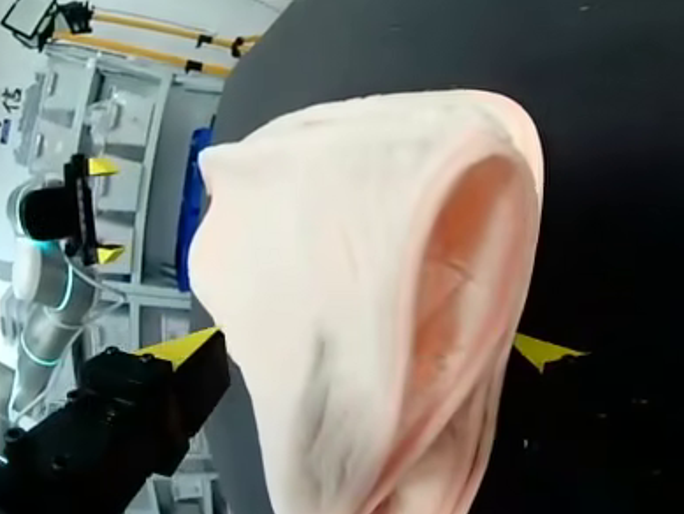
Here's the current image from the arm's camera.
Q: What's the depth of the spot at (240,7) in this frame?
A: 187.4cm
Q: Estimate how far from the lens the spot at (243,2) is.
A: 187.4cm
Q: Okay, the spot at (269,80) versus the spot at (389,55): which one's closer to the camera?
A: the spot at (389,55)
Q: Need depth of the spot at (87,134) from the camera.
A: 153.6cm
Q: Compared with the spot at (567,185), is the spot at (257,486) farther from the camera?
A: yes
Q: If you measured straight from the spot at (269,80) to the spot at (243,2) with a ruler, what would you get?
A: 211.1cm
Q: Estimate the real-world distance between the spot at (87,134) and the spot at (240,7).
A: 121.3cm
